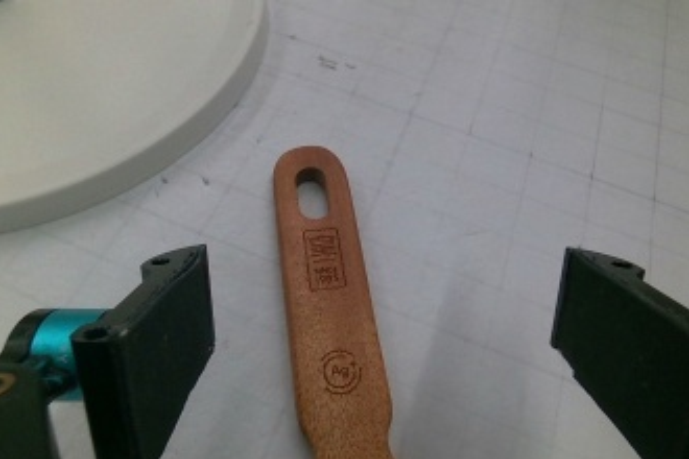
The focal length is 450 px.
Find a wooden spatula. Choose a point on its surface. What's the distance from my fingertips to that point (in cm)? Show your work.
Where the fingertips would meet: pixel (377, 280), depth ≈ 11.4 cm
Wooden spatula: pixel (343, 393), depth ≈ 12.0 cm
Forward = object depth − fingertip depth = 12.0 − 11.4 = 0.6 cm
Right of the fingertips ≈ -0.8 cm
Down from the fingertips ≈ 3.0 cm
Total distance = √(forward² + right² + down²) = √(0.6² + (-0.8)² + 3.0²) = 3.2 cm
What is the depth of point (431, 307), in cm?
14.2
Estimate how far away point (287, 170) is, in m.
0.153
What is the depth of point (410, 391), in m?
0.130
